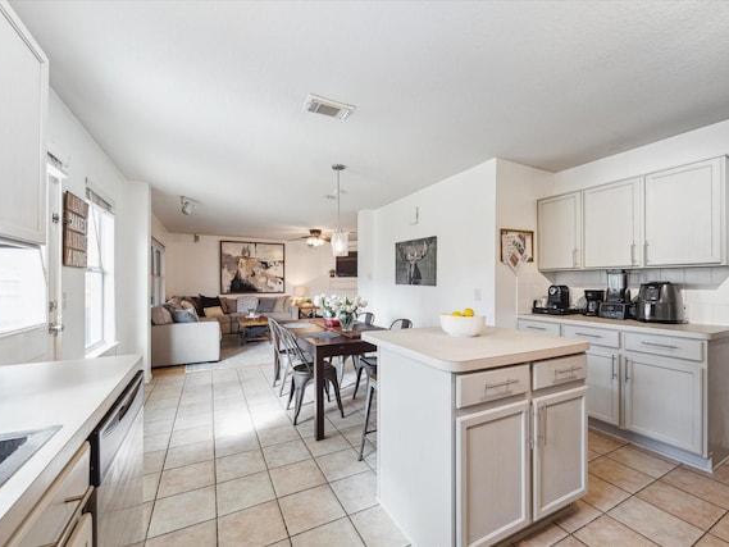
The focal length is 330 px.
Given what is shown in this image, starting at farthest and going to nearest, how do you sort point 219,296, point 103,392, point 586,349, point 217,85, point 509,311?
1. point 219,296
2. point 509,311
3. point 217,85
4. point 586,349
5. point 103,392

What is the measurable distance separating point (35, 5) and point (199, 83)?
68 centimetres

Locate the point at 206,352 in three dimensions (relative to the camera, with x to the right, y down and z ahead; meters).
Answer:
(-2.25, 1.14, 4.80)

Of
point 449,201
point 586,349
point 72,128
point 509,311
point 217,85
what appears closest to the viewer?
point 586,349

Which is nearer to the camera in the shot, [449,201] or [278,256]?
[449,201]

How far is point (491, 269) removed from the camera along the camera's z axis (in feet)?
10.4

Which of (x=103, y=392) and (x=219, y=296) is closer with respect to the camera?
(x=103, y=392)

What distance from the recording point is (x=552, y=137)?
104 inches

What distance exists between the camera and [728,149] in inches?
92.4

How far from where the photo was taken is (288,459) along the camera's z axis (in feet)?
7.53

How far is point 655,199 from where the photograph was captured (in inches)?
98.6

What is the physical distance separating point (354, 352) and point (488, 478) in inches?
58.5

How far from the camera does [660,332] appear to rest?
2.22m

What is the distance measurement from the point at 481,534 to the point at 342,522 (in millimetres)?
705

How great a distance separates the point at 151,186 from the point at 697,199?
529 cm

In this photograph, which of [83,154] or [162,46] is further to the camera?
[83,154]

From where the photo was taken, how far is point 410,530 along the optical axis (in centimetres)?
155

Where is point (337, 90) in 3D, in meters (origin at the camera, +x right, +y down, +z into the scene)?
(-0.16, -1.12, 2.03)

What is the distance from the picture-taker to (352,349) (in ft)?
8.91

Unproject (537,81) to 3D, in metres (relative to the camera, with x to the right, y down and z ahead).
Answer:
(1.01, -1.12, 1.92)

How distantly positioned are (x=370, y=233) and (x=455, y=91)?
3.58 m

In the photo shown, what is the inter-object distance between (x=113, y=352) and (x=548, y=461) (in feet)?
12.4

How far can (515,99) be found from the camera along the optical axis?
83.0 inches
